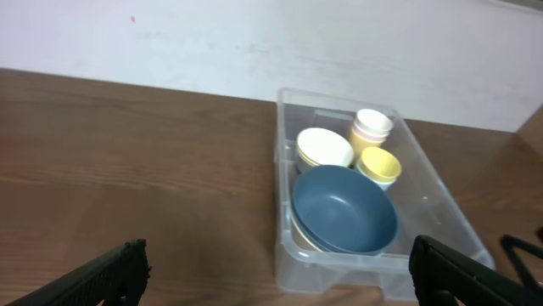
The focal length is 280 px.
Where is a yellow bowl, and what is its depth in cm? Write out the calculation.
Position in the image: (379, 165)
Endpoints: (360, 155), (398, 174)
Size in pixels = sqrt((398 - 360)^2 + (174 - 155)^2) = 42 px
True size: about 7.3 cm
Depth = focal length * true size / size in pixels = 280 * 7.3 / 42 = 48.7 cm
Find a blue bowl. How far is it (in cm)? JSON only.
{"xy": [345, 216], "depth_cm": 47.6}
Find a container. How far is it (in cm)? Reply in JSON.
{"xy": [349, 266], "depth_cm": 30.6}
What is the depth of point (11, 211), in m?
0.407
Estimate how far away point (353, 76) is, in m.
0.753
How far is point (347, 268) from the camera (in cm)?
31.0
